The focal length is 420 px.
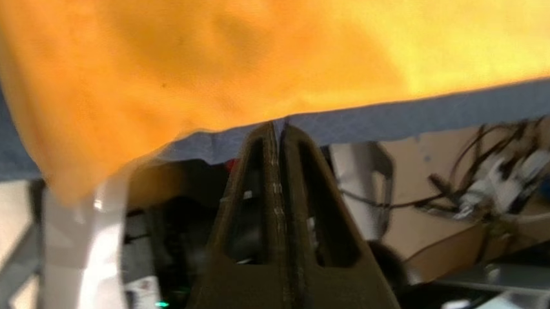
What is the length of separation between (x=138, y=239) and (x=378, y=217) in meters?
0.363

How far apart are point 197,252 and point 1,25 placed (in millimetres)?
522

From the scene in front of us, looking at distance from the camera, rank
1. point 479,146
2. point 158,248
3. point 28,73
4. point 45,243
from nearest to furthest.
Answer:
point 28,73 → point 45,243 → point 158,248 → point 479,146

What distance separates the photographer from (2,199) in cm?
61.1

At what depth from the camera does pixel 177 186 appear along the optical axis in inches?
19.25

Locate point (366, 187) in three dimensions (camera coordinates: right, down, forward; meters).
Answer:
(0.136, 0.049, 0.641)

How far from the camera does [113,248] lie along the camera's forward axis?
1.541 ft

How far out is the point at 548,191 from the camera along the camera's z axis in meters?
1.345

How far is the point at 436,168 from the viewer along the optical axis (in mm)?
1123

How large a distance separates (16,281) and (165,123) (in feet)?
1.458

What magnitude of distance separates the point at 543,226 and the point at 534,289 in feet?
3.747

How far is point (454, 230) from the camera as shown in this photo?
126.0 cm

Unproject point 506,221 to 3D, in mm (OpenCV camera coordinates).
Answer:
(681, 199, 1294)

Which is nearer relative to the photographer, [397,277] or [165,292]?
[397,277]

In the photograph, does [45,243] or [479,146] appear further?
[479,146]

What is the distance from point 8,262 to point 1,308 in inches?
2.11

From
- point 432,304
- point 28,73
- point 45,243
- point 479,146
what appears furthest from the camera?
point 479,146

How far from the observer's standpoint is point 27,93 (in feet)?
0.312

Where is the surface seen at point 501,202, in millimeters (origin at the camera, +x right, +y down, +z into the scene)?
(640, 138, 1244)

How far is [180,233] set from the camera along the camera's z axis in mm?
568

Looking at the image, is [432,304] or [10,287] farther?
[10,287]

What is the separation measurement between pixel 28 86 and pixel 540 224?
59.19 inches

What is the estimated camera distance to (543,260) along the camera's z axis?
0.383m
